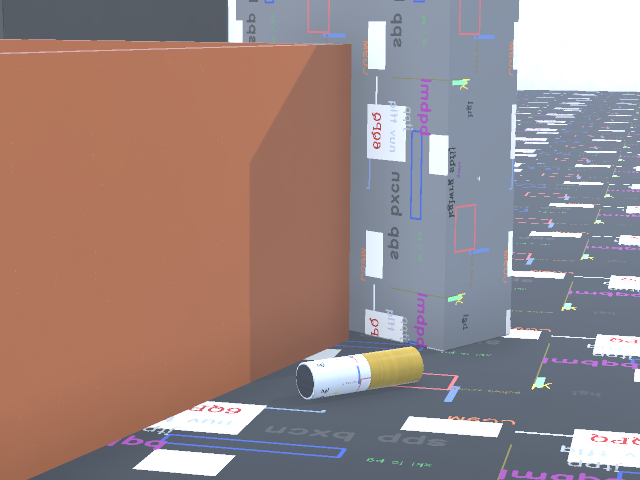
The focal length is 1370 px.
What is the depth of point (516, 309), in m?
0.88
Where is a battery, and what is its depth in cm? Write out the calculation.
Pixel: (358, 372)
Endpoints: (357, 355), (362, 390)
Size in pixels = √((362 − 357)² + (390 − 355)²) = 35 px
True size ≈ 1.7 cm
Depth = focal length × true size / size in pixels = 1370 × 1.7 / 35 = 66.5 cm
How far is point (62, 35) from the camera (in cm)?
117.0
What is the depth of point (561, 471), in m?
0.57
